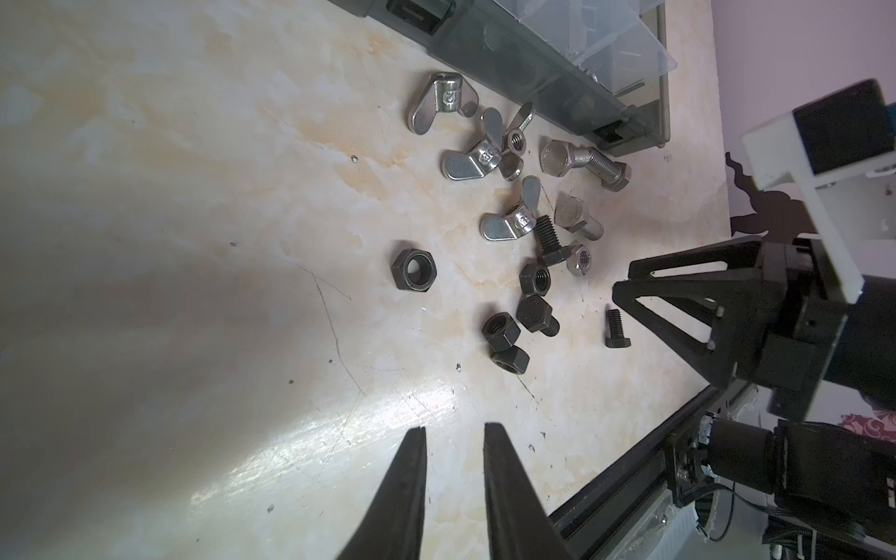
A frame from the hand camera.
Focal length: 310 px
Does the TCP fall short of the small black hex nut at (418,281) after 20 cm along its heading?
no
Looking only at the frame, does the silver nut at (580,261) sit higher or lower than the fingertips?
higher
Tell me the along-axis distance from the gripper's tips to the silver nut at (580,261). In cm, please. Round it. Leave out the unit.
17
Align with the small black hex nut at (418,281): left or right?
left
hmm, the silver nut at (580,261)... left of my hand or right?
right
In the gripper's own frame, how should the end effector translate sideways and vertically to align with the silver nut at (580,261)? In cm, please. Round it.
11 right / 2 down
